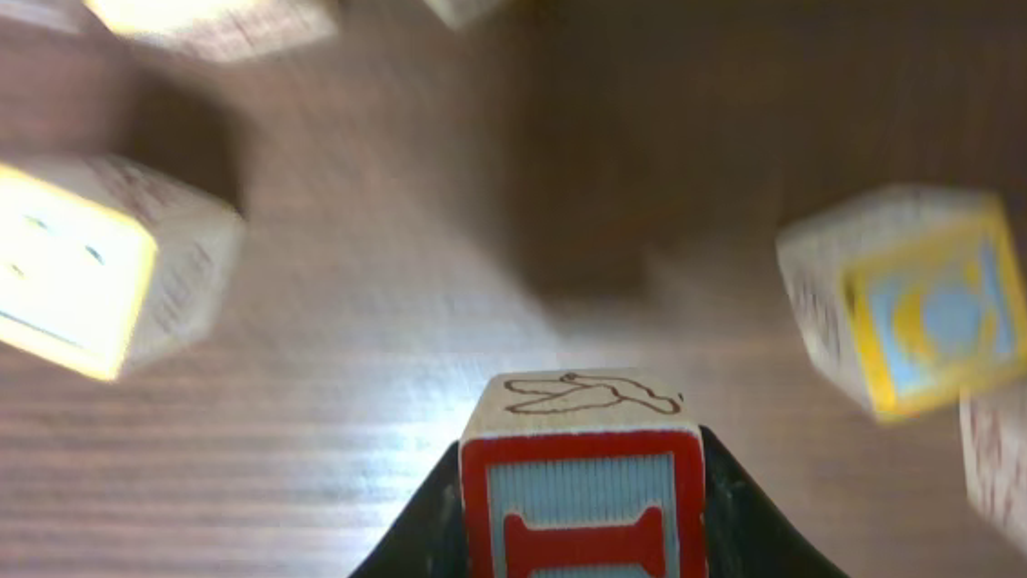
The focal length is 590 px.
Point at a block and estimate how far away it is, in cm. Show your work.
Pixel: (580, 438)
Edge pixels: (462, 489), (702, 483)
Apparent size = √((702 - 462)² + (489 - 483)²) = 240 px
Physical size ≈ 2.8 cm
Distance = focal length · physical size / apparent size = 590 · 2.8 / 240 = 6.9 cm
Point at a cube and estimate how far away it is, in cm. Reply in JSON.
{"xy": [111, 239], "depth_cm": 10.0}
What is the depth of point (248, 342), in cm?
13.4
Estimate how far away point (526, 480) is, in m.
0.068
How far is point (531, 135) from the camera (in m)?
0.125
